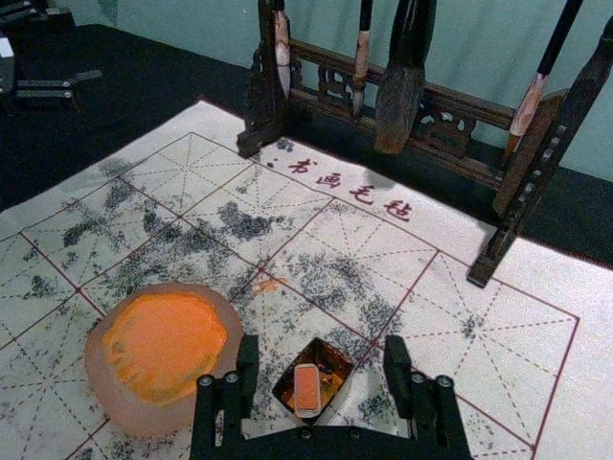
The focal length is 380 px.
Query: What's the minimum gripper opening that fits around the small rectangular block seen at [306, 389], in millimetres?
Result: Best guess: 11 millimetres.
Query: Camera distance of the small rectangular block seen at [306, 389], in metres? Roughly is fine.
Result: About 0.16 metres from the camera.
